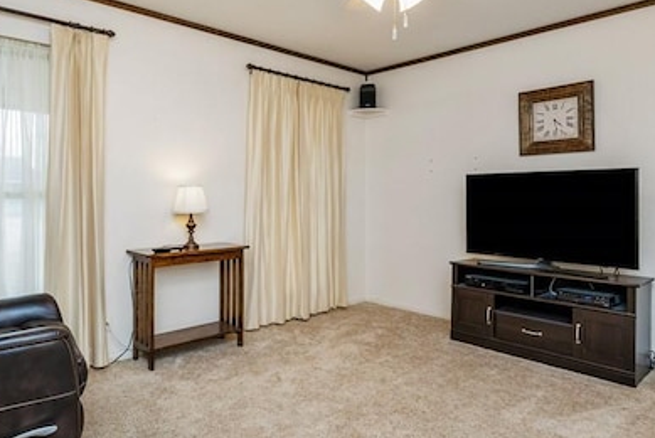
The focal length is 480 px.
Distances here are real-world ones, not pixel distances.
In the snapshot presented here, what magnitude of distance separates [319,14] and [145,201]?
1.92 metres

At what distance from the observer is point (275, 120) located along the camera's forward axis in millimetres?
4320

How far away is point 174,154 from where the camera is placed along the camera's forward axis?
3.64 m

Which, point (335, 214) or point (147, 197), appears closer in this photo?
point (147, 197)

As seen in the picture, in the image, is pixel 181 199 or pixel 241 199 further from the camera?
pixel 241 199

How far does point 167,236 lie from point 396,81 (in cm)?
287

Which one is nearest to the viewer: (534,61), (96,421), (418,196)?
(96,421)

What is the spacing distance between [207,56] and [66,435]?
2.91m

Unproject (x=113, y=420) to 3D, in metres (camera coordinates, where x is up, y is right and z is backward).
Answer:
(-1.04, -1.11, -2.47)

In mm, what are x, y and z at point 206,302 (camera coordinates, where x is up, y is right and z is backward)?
(-677, -1011, -3940)

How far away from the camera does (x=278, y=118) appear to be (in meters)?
4.36

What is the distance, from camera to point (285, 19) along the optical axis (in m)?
3.63

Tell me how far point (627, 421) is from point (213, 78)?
3503 millimetres

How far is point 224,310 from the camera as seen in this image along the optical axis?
388cm

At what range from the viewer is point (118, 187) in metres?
3.30

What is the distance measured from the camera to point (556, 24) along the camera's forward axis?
12.9 feet

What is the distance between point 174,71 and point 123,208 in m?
1.14

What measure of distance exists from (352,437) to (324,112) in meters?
3.14

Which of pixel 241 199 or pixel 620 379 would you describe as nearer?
pixel 620 379

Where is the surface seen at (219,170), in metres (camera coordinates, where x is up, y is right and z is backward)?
(0.41, -0.92, -3.97)

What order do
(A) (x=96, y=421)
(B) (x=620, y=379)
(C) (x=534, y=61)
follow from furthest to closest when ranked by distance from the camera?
(C) (x=534, y=61) > (B) (x=620, y=379) > (A) (x=96, y=421)

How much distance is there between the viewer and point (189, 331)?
3650mm

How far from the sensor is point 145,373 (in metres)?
3.13
